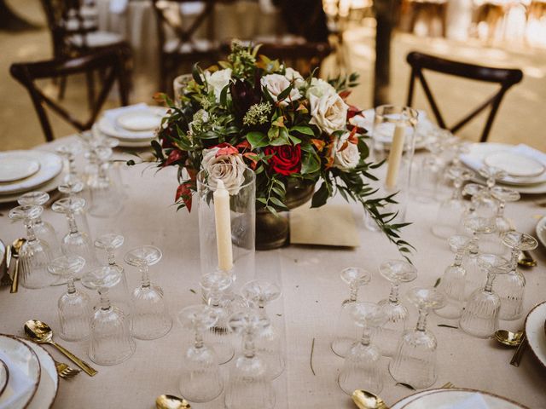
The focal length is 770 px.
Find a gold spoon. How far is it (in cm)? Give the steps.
Position in the image: (47, 336)
Edges: (26, 322), (95, 374)
Span in pixels = sqrt((95 - 26)^2 + (374 - 322)^2) = 86 px
Physical span: about 14.9 cm
Depth = focal length * physical span / span in pixels = 770 * 14.9 / 86 = 133.4 cm
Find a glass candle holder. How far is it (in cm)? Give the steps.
Position in the image: (227, 220)
Edges: (224, 164), (234, 280)
Span in pixels = sqrt((234 - 224)^2 + (280 - 164)^2) = 116 px
Physical span: about 20.2 cm
Depth = focal length * physical span / span in pixels = 770 * 20.2 / 116 = 134.1 cm
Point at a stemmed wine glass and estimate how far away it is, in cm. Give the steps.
Position in the image: (418, 343)
Edges: (411, 385), (427, 288)
Span in pixels = sqrt((427 - 411)^2 + (385 - 288)^2) = 98 px
Physical span: about 16.1 cm
Depth = focal length * physical span / span in pixels = 770 * 16.1 / 98 = 126.5 cm
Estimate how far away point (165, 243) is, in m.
1.589
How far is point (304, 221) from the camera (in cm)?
162.8
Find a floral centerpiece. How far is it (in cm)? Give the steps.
Position in the image: (272, 134)
Edges: (159, 95), (392, 198)
Span in pixels = sqrt((392 - 159)^2 + (198 - 95)^2) = 255 px
Physical span: about 47.3 cm
Depth = focal length * physical span / span in pixels = 770 * 47.3 / 255 = 142.8 cm
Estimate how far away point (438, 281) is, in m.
1.462
